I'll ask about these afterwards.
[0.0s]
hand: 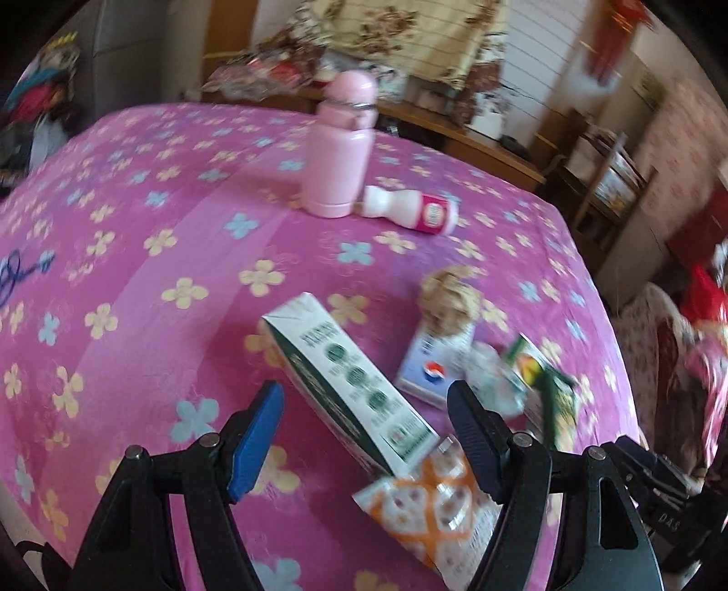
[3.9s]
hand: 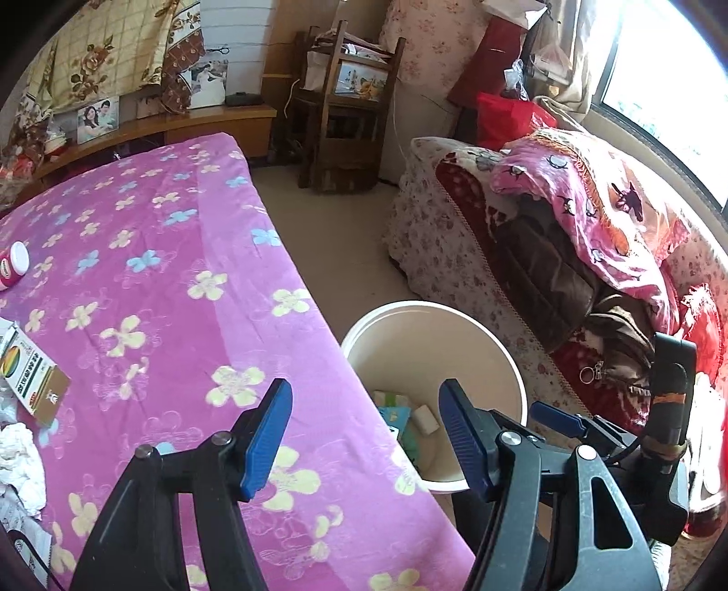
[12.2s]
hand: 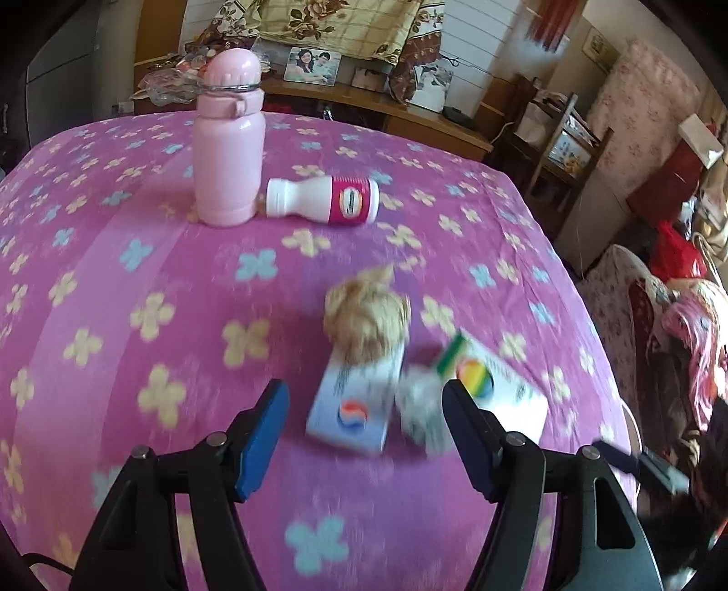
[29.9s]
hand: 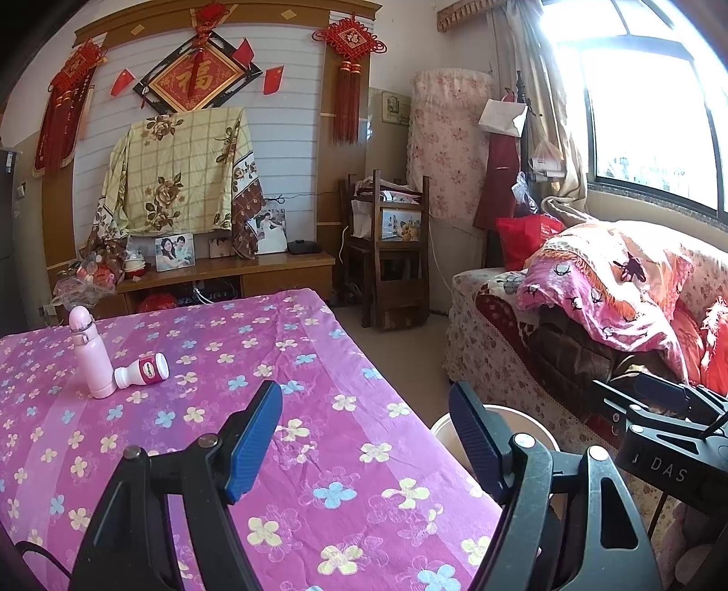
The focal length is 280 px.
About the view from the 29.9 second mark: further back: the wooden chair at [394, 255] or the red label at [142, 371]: the wooden chair
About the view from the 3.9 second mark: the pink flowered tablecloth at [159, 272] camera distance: 22.5 cm
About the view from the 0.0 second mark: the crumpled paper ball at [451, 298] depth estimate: 19.4 cm
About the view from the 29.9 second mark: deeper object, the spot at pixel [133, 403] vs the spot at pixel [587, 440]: the spot at pixel [587, 440]
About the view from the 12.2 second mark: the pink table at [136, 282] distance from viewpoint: 17.9 cm
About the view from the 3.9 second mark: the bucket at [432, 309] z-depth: 40.5 cm
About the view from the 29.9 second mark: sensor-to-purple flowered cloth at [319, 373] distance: 48.1 cm
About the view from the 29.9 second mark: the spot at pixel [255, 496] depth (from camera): 24.4 cm
